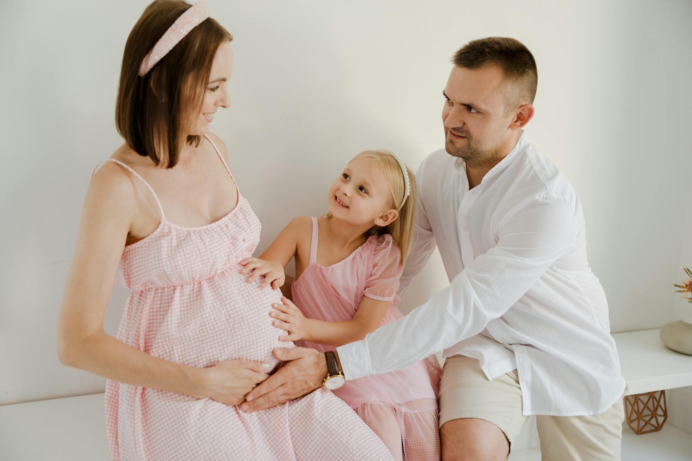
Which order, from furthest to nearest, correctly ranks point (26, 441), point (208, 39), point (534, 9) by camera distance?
point (534, 9), point (26, 441), point (208, 39)

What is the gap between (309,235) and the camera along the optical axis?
1810 millimetres

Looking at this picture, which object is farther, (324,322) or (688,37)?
(688,37)

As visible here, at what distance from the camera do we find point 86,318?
1238 millimetres

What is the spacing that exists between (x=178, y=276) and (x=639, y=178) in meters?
2.10

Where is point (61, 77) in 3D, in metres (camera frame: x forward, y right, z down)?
(1.64, -0.86, -0.46)

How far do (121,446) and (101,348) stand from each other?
29 centimetres

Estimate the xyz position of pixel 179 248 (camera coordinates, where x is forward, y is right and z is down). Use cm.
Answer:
(134, -41, 4)

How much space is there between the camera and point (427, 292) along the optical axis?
7.39ft

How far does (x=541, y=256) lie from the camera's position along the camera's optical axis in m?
1.62

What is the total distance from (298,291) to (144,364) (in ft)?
2.03

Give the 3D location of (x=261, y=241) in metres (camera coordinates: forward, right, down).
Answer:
(1.98, -0.31, 0.04)

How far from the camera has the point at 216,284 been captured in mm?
1440

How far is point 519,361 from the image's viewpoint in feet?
5.68

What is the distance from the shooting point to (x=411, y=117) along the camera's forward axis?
6.88 ft

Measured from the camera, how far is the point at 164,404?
4.29 feet

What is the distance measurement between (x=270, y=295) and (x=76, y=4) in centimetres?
104

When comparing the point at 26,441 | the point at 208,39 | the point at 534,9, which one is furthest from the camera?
the point at 534,9

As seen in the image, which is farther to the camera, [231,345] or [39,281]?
[39,281]

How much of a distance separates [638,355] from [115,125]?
2183mm

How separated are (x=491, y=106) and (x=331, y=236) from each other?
2.16ft

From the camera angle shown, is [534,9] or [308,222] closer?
[308,222]

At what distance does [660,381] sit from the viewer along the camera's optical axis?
207 cm
